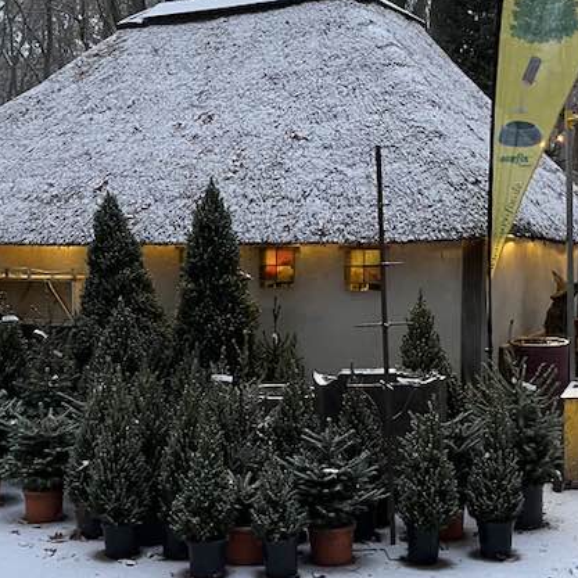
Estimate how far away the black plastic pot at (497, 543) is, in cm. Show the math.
Endpoints: (495, 520), (495, 561)
Physical size ≈ 29.4 cm
Size in pixels = 561 − 520 = 41 px
Focal length ≈ 970 px
Distance = focal length × physical size ÷ size in pixels = 970 × 29.4 ÷ 41 = 695.6 cm
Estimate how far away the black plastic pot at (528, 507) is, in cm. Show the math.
Endpoints: (530, 485), (530, 531)
Physical size ≈ 36.3 cm
Size in pixels = 531 − 485 = 46 px
Distance = focal length × physical size ÷ size in pixels = 970 × 36.3 ÷ 46 = 765.5 cm
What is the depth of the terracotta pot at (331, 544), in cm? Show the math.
Endpoints: (310, 546), (353, 546)
Physical size ≈ 30.5 cm
Size in pixels = 353 − 310 = 43 px
Distance = focal length × physical size ÷ size in pixels = 970 × 30.5 ÷ 43 = 688.0 cm
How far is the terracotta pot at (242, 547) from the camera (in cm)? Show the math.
Endpoints: (244, 526), (244, 567)
Physical size ≈ 28.4 cm
Size in pixels = 567 − 526 = 41 px
Distance = focal length × physical size ÷ size in pixels = 970 × 28.4 ÷ 41 = 671.9 cm
